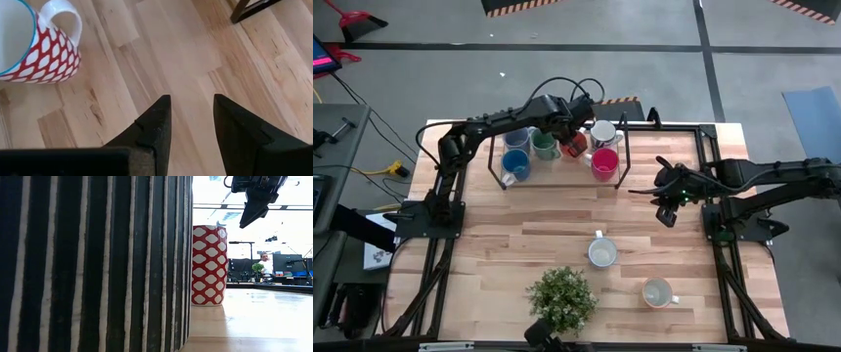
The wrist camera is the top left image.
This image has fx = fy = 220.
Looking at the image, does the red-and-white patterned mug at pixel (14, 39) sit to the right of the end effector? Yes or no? No
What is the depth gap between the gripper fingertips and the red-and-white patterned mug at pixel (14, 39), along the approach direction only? 140 millimeters from the fingertips.
